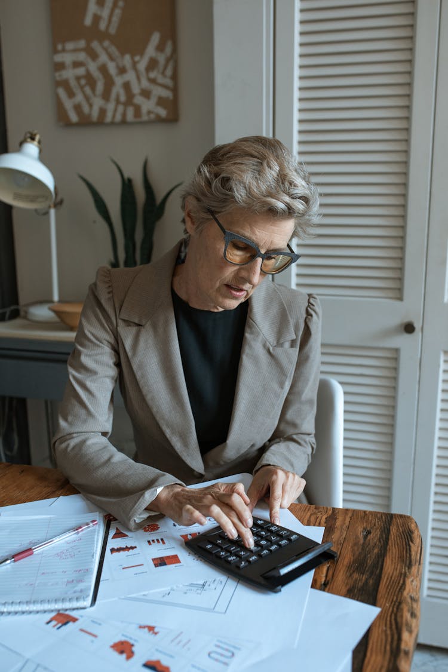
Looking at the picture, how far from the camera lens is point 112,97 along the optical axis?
96.0 inches

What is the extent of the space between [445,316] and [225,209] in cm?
101

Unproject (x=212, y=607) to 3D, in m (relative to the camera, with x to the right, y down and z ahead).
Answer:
(-0.01, 0.36, 0.76)

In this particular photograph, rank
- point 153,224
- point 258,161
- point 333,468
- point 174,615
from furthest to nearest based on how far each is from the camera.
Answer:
point 153,224 > point 333,468 > point 258,161 > point 174,615

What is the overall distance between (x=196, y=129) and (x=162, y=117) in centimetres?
15

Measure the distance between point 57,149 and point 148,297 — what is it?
1555mm

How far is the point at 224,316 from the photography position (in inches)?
56.0

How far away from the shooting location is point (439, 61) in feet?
5.68

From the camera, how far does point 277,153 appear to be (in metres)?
1.19

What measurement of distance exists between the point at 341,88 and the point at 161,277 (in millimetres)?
973

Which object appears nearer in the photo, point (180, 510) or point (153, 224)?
point (180, 510)

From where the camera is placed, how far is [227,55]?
6.23ft

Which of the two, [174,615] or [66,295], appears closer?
[174,615]

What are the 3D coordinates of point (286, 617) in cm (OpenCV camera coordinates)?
(8, 37, 74)

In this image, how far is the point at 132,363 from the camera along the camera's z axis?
4.34 ft

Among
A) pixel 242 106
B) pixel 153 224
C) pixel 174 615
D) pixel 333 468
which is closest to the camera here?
pixel 174 615

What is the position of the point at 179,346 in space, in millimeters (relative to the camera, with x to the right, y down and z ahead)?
(-110, 26, 1397)

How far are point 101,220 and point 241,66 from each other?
3.31 feet

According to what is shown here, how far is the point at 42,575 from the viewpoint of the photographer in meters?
0.84

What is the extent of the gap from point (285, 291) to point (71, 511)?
76 cm

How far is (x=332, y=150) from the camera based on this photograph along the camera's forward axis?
1.91 m

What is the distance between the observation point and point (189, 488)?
3.48 ft

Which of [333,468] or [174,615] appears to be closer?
[174,615]
